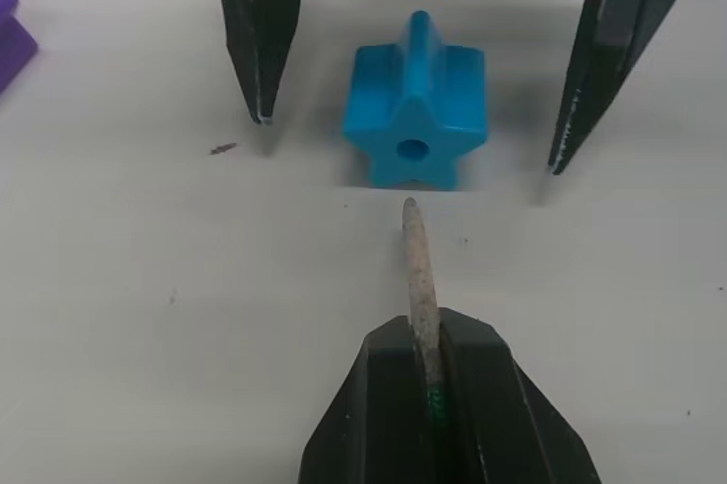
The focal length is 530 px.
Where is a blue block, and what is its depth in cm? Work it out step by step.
Pixel: (416, 117)
Edges: (347, 95), (485, 104)
Apparent size = sqrt((485 - 347)**2 + (104 - 95)**2) = 138 px
Real size ~ 3.2 cm
Distance from the camera = focal length * real size / apparent size = 530 * 3.2 / 138 = 12.3 cm
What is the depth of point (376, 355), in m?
0.073
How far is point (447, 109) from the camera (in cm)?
12.0
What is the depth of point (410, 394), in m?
0.067
